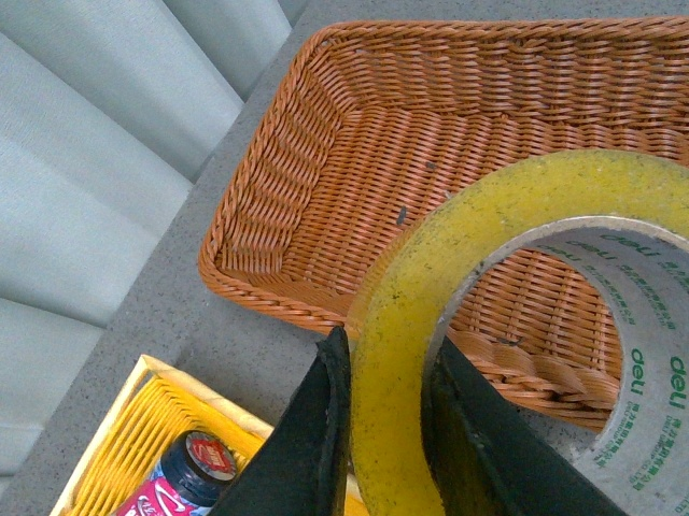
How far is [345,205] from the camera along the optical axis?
350 millimetres

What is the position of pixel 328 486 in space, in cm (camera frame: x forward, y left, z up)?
(6.2, 0.2, -3.2)

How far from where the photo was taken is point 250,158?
332 millimetres

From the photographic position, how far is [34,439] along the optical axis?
38.0cm

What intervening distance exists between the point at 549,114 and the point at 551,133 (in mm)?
15

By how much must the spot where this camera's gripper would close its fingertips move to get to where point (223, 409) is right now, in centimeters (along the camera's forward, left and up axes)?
(15.0, 8.1, -6.6)

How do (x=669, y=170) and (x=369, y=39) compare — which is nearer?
(x=669, y=170)

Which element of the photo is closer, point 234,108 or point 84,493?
point 84,493

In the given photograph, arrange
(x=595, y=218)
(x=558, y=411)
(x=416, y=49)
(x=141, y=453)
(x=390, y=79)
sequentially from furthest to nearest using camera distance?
(x=390, y=79), (x=416, y=49), (x=141, y=453), (x=558, y=411), (x=595, y=218)

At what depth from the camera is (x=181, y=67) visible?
40.1 cm

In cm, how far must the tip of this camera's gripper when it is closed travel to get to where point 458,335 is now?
17.4

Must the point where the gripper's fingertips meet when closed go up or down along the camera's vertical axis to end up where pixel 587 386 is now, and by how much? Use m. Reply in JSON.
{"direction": "down", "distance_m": 0.043}

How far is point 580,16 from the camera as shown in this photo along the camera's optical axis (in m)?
0.349

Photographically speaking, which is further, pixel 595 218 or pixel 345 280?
pixel 345 280

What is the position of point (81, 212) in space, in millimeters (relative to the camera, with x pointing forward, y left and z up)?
(356, 219, 44)

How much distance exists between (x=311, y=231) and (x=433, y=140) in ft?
0.403

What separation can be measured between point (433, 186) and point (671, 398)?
237mm

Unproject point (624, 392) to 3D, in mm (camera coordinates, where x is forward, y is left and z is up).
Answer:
(126, -84, -38)

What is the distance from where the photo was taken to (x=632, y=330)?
0.126m

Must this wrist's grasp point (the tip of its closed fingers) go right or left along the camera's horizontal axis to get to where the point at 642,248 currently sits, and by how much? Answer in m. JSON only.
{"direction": "right", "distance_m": 0.058}

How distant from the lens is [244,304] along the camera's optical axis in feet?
0.911

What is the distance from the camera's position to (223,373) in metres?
0.338

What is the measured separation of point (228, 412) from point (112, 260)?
228 millimetres

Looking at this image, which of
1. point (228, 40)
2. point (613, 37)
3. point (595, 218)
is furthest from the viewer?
point (228, 40)

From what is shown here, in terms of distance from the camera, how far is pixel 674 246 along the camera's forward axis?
8.9 cm

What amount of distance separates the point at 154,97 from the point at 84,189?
0.114 m

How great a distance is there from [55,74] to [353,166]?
0.242 metres
